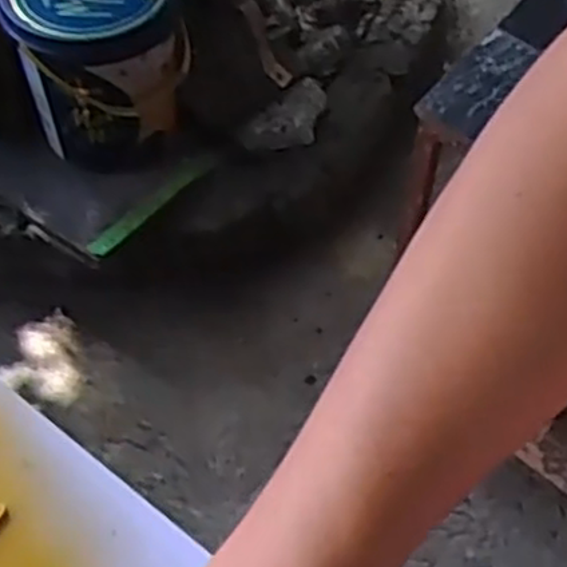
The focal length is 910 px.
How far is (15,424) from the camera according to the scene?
1.541 feet

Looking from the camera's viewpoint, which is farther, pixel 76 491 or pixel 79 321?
pixel 79 321

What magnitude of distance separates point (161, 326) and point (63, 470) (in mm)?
904

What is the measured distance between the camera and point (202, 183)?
4.330 feet

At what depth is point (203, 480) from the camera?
1238 millimetres

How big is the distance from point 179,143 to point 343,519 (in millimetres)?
1090

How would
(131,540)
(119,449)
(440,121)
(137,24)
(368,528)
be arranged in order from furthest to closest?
(119,449) → (137,24) → (440,121) → (131,540) → (368,528)

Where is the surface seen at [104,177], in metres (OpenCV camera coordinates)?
(-0.253, -0.151, 1.305)

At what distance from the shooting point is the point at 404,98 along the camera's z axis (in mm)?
1425

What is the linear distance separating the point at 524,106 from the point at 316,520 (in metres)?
0.158

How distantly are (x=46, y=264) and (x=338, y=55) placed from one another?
0.563 meters

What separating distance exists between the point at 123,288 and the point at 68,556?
93.6 cm

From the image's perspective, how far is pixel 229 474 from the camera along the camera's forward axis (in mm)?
1244

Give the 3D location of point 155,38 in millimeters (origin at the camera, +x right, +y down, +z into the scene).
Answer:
(-162, -312, 1164)

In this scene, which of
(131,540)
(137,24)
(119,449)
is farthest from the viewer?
(119,449)

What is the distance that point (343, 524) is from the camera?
0.304 meters

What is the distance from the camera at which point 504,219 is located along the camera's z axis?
0.298m

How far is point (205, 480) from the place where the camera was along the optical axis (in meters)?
1.238

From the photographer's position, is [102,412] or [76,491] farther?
[102,412]

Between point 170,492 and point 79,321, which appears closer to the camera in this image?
point 170,492

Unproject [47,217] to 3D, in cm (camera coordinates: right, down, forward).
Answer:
(-32.3, -9.1, 126.4)

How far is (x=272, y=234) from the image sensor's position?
136.0cm

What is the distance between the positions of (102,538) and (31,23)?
0.852 metres
